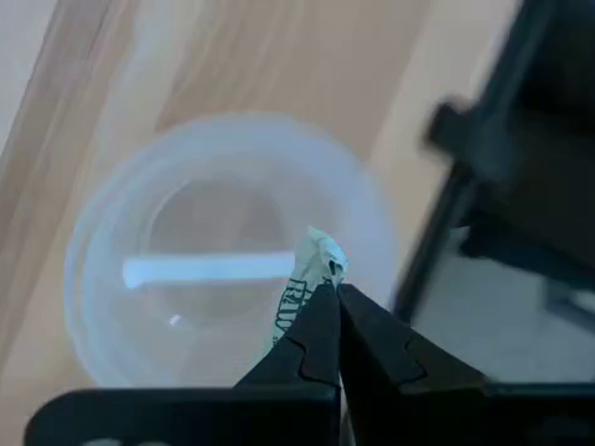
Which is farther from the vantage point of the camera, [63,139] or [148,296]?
[148,296]

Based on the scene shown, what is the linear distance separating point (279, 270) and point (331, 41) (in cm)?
10.5

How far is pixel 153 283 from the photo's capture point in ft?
0.560

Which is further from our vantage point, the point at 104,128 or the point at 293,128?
the point at 293,128

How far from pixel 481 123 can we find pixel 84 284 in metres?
0.199

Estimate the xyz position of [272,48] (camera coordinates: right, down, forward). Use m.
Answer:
(-0.011, -0.073, 0.169)

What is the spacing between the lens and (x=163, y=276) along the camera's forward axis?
172 millimetres

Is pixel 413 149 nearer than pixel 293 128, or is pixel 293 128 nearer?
pixel 293 128

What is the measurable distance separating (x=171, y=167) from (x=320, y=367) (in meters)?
0.124

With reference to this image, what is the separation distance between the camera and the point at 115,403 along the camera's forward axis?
0.035 metres

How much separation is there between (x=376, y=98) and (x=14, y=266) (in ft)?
0.553

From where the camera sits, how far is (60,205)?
154mm

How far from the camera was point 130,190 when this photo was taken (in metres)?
0.161

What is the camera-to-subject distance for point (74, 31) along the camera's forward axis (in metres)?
0.146

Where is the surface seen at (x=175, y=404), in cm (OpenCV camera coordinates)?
(-1.1, 1.6, 3.5)

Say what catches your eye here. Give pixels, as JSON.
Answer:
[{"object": "pale green-and-white packet", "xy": [301, 284]}, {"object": "clear round bin", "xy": [98, 297]}]

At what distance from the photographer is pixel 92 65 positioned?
149 mm

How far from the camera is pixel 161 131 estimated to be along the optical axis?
161 millimetres
